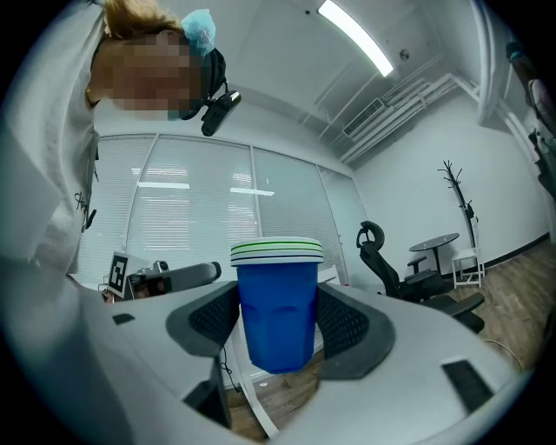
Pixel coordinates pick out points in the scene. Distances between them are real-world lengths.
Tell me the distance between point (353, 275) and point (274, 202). 143 centimeters.
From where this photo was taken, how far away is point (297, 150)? 194 centimeters.
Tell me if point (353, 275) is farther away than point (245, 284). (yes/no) Yes.
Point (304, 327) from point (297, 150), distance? 219 centimeters.
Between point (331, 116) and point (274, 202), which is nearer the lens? Point (274, 202).
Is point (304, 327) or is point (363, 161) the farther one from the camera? Point (363, 161).
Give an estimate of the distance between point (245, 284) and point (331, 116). 308 centimeters.
